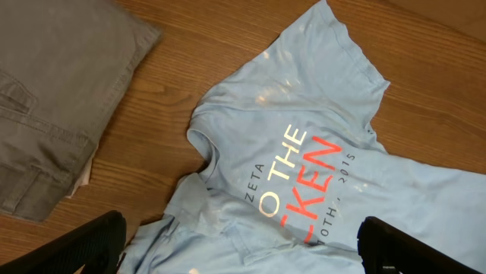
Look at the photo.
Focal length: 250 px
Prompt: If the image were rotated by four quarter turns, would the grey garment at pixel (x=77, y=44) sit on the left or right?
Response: left

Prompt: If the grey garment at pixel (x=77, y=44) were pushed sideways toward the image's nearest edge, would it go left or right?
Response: left

